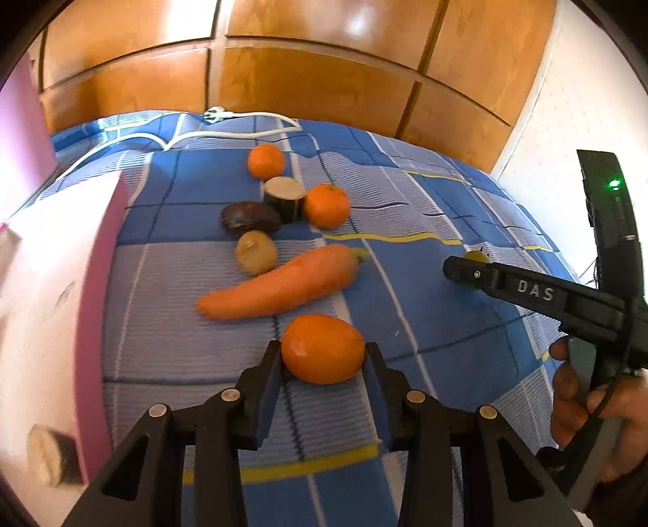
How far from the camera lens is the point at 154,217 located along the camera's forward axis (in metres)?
0.167

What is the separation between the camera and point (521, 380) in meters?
0.135

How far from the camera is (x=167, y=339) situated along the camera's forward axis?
4.41 inches

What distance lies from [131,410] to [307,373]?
91mm

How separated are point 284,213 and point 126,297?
0.131 metres

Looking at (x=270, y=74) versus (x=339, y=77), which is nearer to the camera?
(x=270, y=74)

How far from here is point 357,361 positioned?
0.348 ft

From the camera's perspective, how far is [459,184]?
357mm

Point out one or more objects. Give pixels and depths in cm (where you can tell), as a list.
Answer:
- carrot (284, 284): 13.1 cm
- orange (323, 345): 10.2 cm
- white cable (227, 134)
- blue checked cloth (425, 333): 15.0 cm
- dark fruit (249, 218): 15.4 cm
- cut stub (284, 197): 18.1 cm

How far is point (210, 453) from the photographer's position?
0.161ft

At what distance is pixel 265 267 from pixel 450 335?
0.130 metres

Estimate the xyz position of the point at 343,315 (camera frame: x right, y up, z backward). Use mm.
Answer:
(13, -20, -148)

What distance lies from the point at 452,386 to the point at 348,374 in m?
0.074

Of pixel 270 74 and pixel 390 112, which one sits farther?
pixel 390 112

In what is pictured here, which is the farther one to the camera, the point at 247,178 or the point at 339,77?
the point at 339,77

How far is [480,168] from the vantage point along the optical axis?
558mm

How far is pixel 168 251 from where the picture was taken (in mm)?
149

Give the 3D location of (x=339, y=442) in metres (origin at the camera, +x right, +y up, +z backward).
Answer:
(0.008, -0.074, -0.099)
